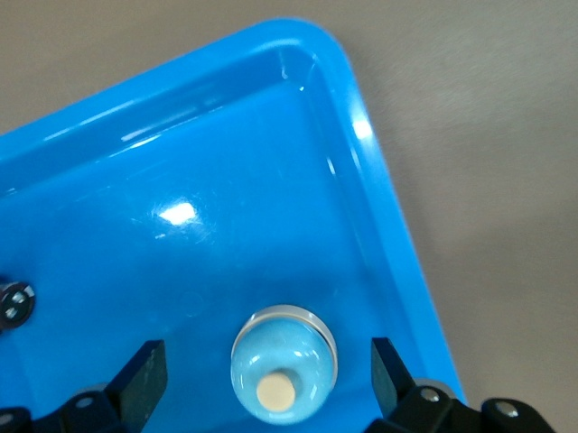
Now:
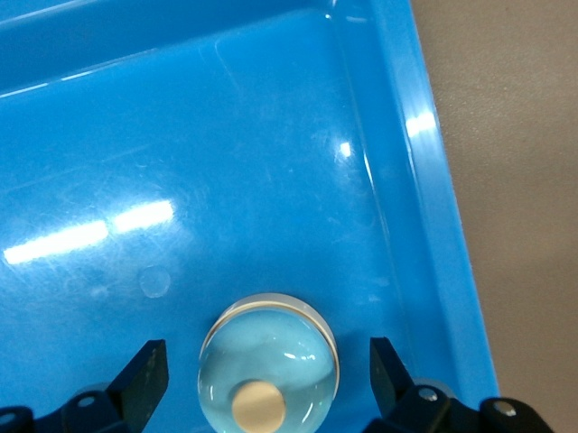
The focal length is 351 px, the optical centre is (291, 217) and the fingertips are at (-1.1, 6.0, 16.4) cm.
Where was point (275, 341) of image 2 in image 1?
[285, 343]
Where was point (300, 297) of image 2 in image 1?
[303, 306]
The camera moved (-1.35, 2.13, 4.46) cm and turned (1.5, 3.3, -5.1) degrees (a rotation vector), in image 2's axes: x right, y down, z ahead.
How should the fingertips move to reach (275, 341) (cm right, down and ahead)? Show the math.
Same point in image 1: (285, 343)
Lens distortion: small
Without the rotation = (285, 343) rotated by (-1.5, -3.3, 5.1) degrees = (253, 352)
Shift in x = 253 − 275 = -22 px
Pixels from centre = 253 − 291 = -38 px
Depth = (focal length × move right − pixels from centre × move ahead) ÷ shift = (351 × (-1.35) − (-38) × 4.46) ÷ (-22) = (-473.85 − (-169.48)) ÷ (-22) = -304.37 ÷ (-22) = 13.8 cm
Right of the camera = (x − centre x) × depth ÷ focal length = (275 − 291) × 13.8 ÷ 351 = -0.6 cm
Down from the camera = (y − centre y) × depth ÷ focal length = (341 − 217) × 13.8 ÷ 351 = 4.9 cm
Offset = (right, down, depth) − fingertips = (-0.6, 4.9, 13.8) − (-1.1, 6.0, 16.4) = (0.5, -1.1, -2.6) cm
Between the fingers? maybe
